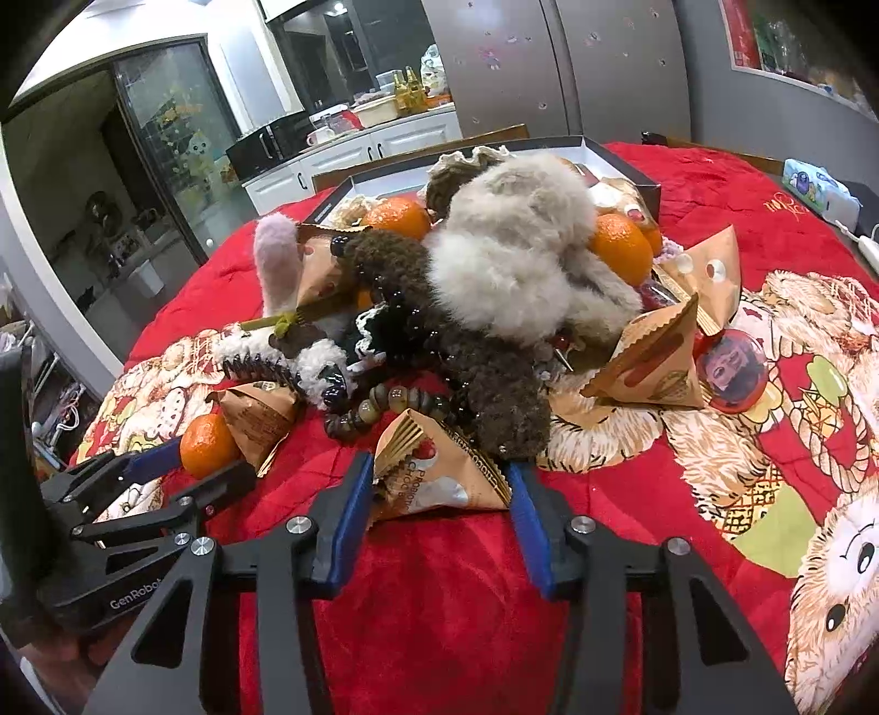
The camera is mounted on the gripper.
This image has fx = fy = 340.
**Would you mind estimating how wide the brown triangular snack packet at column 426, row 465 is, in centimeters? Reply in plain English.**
3.8 centimetres

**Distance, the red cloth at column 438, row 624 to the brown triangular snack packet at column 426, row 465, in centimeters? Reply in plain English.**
About 5.7 centimetres apart.

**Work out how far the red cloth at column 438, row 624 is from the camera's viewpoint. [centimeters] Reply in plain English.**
About 9.1 centimetres from the camera.

